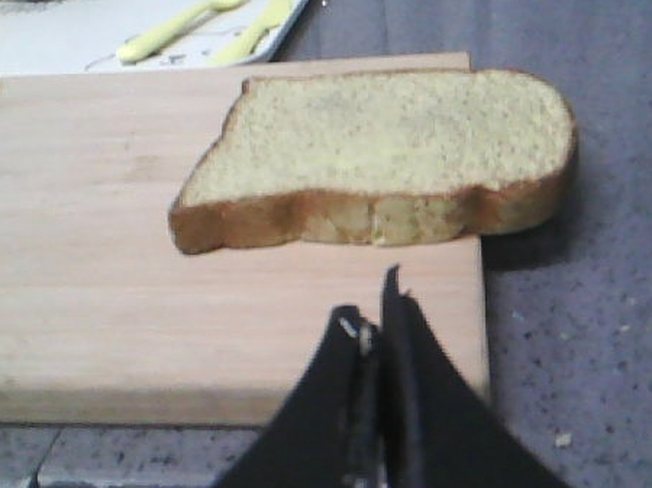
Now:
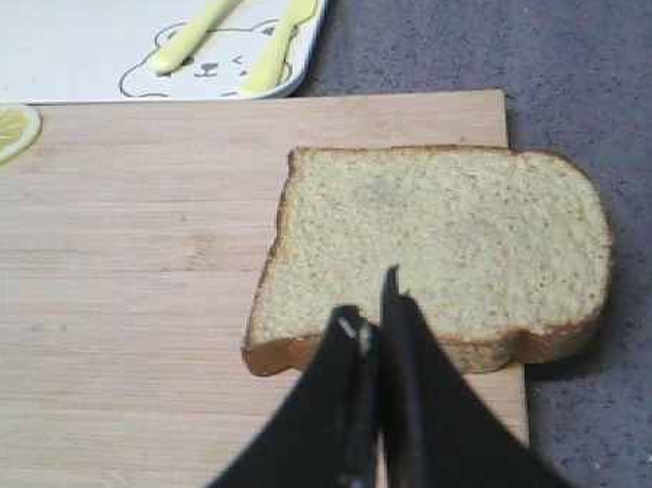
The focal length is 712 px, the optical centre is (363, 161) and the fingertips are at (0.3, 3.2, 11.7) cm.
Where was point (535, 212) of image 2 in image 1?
[495, 108]
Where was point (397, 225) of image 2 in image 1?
[350, 121]
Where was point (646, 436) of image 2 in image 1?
[619, 311]
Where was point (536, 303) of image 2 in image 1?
[492, 167]
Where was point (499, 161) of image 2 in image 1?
[459, 77]
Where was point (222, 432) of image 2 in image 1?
[138, 299]
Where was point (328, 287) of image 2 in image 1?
[270, 165]
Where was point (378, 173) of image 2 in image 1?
[334, 90]
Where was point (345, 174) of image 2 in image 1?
[300, 92]
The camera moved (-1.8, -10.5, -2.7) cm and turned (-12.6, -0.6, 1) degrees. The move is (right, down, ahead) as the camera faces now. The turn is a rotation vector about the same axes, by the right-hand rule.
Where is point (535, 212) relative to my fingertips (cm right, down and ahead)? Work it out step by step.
In image 1: (495, 108)
Lens distortion: small
With the camera's turn undone = (495, 108) rotated by (12.6, 0.6, -1) degrees = (506, -58)
Shift in y = -58 − 212 = -270 px
Pixels from centre = -58 − 161 = -219 px
Depth = (focal length × move down − pixels from centre × move ahead) / shift = (712 × (-10.5) − (-219) × (-2.7)) / (-270) = (-7476 − 591.3) / (-270) = -8067.3 / (-270) = 29.9 cm
Right of the camera = (x − centre x) × depth / focal length = (535 − 363) × 29.9 / 712 = 7.2 cm
Down from the camera = (y − centre y) × depth / focal length = (212 − 161) × 29.9 / 712 = 2.1 cm
Offset = (right, down, depth) − fingertips = (7.2, 2.1, 29.9) − (0.3, 3.2, 11.7) = (6.9, -1.1, 18.2) cm
If I closed now, would that point be between the fingertips? no
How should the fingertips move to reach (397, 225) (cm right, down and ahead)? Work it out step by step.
In image 1: (350, 121)
Lens distortion: small
With the camera's turn undone = (350, 121) rotated by (12.6, 0.6, -1) degrees = (355, -40)
Shift in y = -40 − 225 = -265 px
Pixels from centre = -40 − 161 = -201 px
Depth = (focal length × move down − pixels from centre × move ahead) / shift = (712 × (-10.5) − (-201) × (-2.7)) / (-265) = (-7476 − 542.7) / (-265) = -8018.7 / (-265) = 30.3 cm
Right of the camera = (x − centre x) × depth / focal length = (397 − 363) × 30.3 / 712 = 1.4 cm
Down from the camera = (y − centre y) × depth / focal length = (225 − 161) × 30.3 / 712 = 2.7 cm
Offset = (right, down, depth) − fingertips = (1.4, 2.7, 30.3) − (0.3, 3.2, 11.7) = (1.1, -0.5, 18.6) cm
If I closed now, would that point be between the fingertips? no
